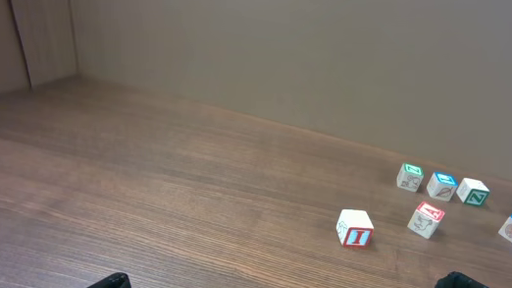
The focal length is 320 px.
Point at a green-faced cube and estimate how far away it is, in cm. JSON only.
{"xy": [473, 192], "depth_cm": 48.6}
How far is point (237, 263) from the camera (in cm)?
30.7
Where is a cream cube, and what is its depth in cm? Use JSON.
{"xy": [428, 216], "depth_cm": 39.2}
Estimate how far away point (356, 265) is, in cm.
33.6
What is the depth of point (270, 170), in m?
0.47
